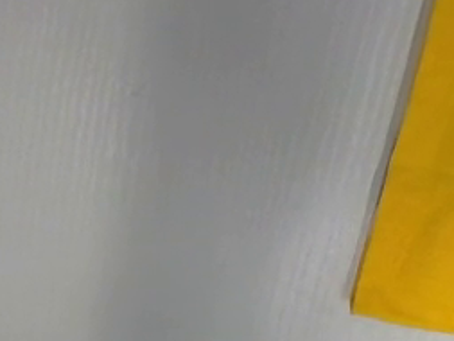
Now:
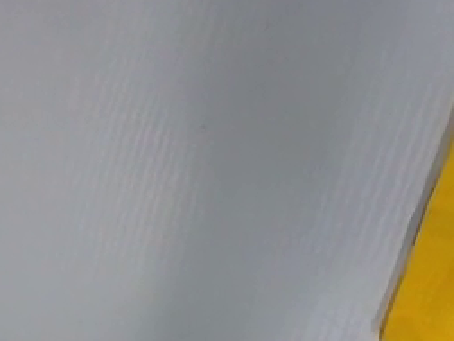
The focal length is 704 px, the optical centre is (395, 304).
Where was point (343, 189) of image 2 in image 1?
[297, 150]
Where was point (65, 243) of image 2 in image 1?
[2, 231]
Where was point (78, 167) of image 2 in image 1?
[3, 149]
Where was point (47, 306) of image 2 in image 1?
out of view
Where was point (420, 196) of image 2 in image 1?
[382, 152]
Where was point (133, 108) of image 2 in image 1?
[54, 78]
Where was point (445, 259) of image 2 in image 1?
[415, 218]
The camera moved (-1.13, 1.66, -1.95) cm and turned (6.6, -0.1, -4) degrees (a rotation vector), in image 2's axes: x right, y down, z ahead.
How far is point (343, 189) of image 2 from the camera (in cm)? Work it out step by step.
Same point in image 1: (297, 150)
Lens distortion: small
Without the rotation = (297, 150) rotated by (-6.6, 0.1, 4) degrees = (308, 227)
Disparity in y = 227 - 189 = 38 px
Pixels from centre = 227 - 304 = -77 px
Depth = (focal length * move down - pixels from centre * move ahead) / disparity = (704 * 1.66 - (-77) * (-1.95)) / 38 = (1168.64 - 150.15) / 38 = 1018.49 / 38 = 26.8 cm
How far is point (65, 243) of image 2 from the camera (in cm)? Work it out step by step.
Same point in image 1: (2, 231)
Lens distortion: small
Without the rotation = (2, 231) rotated by (-6.6, 0.1, 4) degrees = (10, 285)
Disparity in x = 10 - 65 = -55 px
Pixels from centre = 10 - 395 = -385 px
Depth = (focal length * move right - pixels from centre * move ahead) / disparity = (704 * (-1.13) - (-385) * (-1.95)) / (-55) = (-795.52 - 750.75) / (-55) = -1546.27 / (-55) = 28.1 cm
